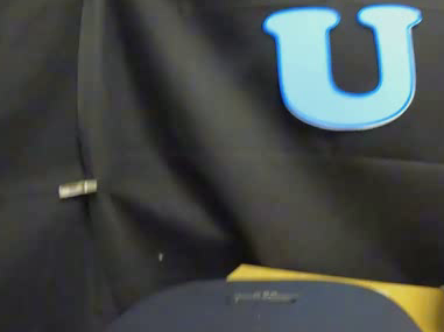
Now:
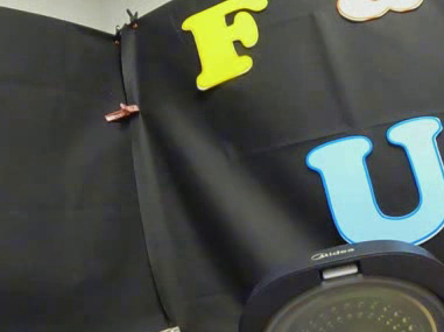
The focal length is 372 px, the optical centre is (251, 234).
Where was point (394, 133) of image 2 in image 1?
[367, 14]
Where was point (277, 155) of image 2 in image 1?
[235, 15]
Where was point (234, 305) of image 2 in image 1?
[160, 166]
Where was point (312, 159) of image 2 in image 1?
[271, 22]
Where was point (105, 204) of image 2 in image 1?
[42, 50]
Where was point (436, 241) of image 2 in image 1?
[389, 129]
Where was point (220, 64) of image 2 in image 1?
out of view
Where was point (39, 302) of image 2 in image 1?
out of view
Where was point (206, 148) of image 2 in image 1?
[162, 3]
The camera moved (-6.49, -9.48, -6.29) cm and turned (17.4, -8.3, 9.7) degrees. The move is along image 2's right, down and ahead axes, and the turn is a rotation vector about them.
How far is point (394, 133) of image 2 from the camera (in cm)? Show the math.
In image 1: (367, 14)
Lens distortion: too large to triangulate
Depth ~ 79.5 cm
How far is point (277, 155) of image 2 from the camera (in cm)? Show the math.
In image 1: (235, 15)
Lens distortion: too large to triangulate
Depth ~ 91.3 cm
